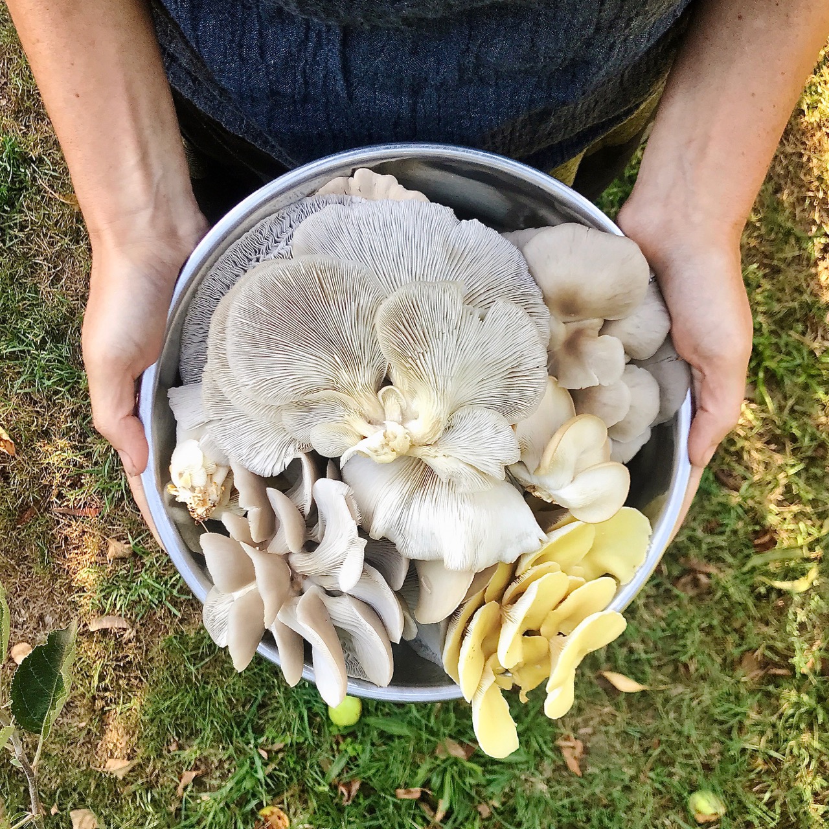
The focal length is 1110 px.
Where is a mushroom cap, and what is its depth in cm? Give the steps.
Location: (427, 253)
Opposite edges: (310, 218), (536, 285)
Size in pixels = sqrt((536 - 310)^2 + (285 - 218)^2) = 236 px
True size ≈ 12.9 cm
Distance = focal length * true size / size in pixels = 1110 * 12.9 / 236 = 60.7 cm
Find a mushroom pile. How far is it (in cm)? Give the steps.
Location: (420, 443)
Opposite edges: (366, 170), (487, 750)
Size in pixels = sqrt((487 - 366)^2 + (750 - 170)^2) = 592 px
True size ≈ 32.3 cm
Distance = focal length * true size / size in pixels = 1110 * 32.3 / 592 = 60.6 cm
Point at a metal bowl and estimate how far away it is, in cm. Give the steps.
Location: (471, 198)
Opposite edges: (351, 692), (438, 144)
Size in pixels = sqrt((438 - 351)^2 + (692 - 144)^2) = 555 px
True size ≈ 32.7 cm
Distance = focal length * true size / size in pixels = 1110 * 32.7 / 555 = 65.4 cm
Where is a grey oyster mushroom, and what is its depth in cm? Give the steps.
Location: (238, 264)
Opposite edges: (178, 364), (317, 195)
Size in pixels = sqrt((317 - 178)^2 + (364 - 195)^2) = 219 px
True size ≈ 12.6 cm
Distance = focal length * true size / size in pixels = 1110 * 12.6 / 219 = 63.9 cm
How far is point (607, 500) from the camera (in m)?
0.602
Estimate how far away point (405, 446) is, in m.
0.581
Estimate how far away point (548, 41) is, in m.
0.619
